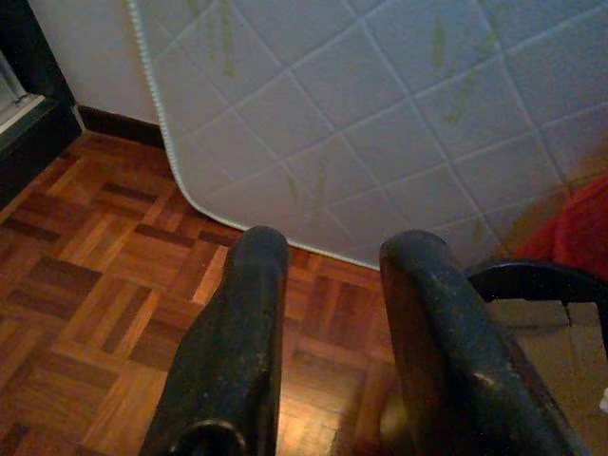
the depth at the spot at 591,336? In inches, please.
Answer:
16.9 inches
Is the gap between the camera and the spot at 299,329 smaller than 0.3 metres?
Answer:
no
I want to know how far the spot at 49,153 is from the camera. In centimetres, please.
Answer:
80.1 centimetres
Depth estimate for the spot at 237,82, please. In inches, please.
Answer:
19.6 inches
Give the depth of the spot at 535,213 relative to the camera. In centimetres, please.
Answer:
51.8 centimetres
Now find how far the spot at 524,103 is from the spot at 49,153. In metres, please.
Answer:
0.867 metres
